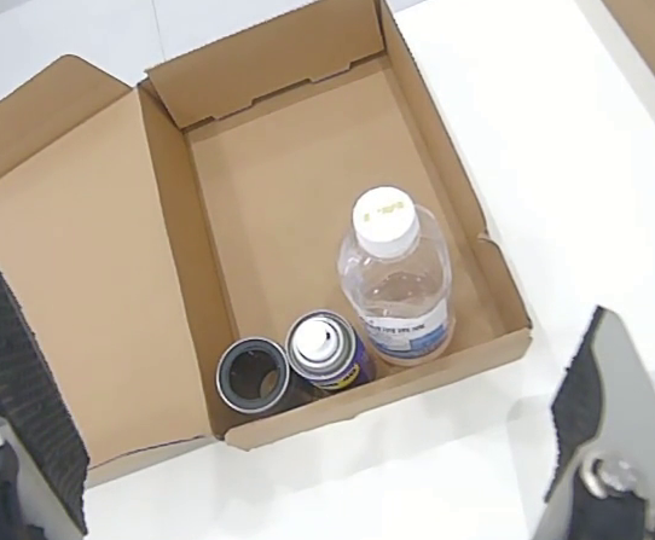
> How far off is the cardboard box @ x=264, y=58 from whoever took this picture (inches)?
20 in
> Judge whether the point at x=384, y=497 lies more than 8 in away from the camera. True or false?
True
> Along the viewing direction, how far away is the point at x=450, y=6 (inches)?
21 in
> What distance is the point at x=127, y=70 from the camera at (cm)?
174 cm
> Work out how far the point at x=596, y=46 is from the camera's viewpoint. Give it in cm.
49 cm
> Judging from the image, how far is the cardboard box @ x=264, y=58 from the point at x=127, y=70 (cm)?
141 cm
